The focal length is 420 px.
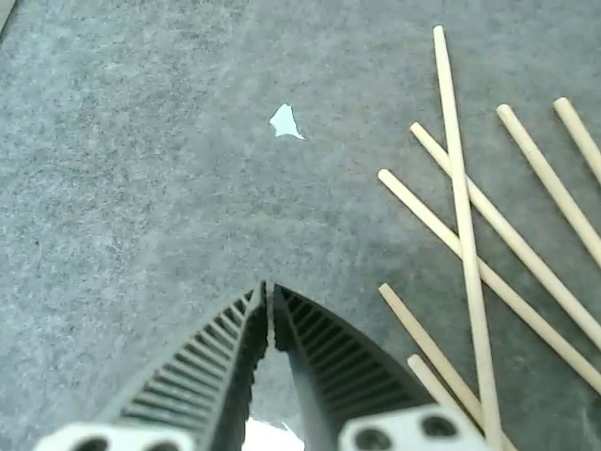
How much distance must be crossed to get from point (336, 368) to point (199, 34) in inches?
7.34

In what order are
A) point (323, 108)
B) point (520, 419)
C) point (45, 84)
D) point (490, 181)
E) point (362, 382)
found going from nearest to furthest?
point (362, 382) < point (520, 419) < point (490, 181) < point (323, 108) < point (45, 84)

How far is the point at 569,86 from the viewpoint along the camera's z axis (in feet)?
0.583

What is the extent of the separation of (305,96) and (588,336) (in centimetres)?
14.9

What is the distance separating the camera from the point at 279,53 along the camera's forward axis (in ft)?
0.672

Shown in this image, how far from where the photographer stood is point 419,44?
0.194 metres

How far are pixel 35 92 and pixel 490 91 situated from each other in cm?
22.4

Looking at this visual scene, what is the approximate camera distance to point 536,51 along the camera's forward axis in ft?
0.603

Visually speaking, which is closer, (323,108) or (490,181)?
(490,181)

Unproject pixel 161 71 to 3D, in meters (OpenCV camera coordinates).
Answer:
(-0.068, -0.077, 0.213)

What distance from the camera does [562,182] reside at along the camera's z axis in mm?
169

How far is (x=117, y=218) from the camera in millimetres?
197

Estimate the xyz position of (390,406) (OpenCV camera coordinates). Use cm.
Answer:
(1.7, 3.4, 8.0)

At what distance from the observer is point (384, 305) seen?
0.551ft

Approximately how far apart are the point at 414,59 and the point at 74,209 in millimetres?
172

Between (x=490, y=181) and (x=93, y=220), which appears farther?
(x=93, y=220)

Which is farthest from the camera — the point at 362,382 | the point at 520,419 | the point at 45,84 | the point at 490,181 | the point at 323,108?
the point at 45,84

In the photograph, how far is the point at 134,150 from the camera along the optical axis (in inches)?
8.05

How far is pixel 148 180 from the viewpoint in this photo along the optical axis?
0.199 m

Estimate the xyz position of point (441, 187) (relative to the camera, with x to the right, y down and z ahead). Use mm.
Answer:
(59, -16, 176)

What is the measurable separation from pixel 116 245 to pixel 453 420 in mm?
164

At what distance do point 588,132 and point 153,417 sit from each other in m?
0.186
